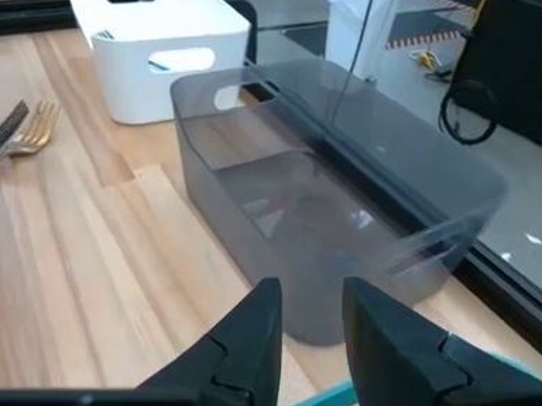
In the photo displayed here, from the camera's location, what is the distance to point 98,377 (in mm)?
231

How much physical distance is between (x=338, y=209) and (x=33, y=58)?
1.286 ft

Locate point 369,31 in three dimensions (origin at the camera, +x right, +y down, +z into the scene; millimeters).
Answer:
(431, -750, 2013)

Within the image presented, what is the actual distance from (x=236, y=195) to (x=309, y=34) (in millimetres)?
2775

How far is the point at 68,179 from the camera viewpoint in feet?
1.160

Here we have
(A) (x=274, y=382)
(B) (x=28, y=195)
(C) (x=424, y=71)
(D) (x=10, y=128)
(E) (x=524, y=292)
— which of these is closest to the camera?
(A) (x=274, y=382)

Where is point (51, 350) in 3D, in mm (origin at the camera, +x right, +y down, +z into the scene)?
(-116, 78, 241)

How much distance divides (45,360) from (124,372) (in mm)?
42

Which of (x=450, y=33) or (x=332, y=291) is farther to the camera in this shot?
(x=450, y=33)

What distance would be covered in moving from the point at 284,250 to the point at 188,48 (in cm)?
24.1

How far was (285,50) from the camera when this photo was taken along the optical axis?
2.659 metres

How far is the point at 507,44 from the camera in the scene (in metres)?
1.933

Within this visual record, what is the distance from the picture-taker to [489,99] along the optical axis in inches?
80.91

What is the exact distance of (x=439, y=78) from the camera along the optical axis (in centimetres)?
246.4

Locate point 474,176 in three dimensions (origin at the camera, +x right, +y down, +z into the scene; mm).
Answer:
(127, -16, 283)

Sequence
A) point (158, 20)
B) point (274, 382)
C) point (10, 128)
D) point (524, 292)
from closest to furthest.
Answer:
point (274, 382)
point (524, 292)
point (10, 128)
point (158, 20)

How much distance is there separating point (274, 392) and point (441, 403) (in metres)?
0.035

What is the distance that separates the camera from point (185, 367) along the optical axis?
2.49 inches

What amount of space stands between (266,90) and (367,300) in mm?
294

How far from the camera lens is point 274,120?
389mm

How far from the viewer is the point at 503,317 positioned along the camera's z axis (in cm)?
28.1

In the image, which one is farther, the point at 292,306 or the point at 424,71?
the point at 424,71

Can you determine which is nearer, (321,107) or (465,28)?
(321,107)
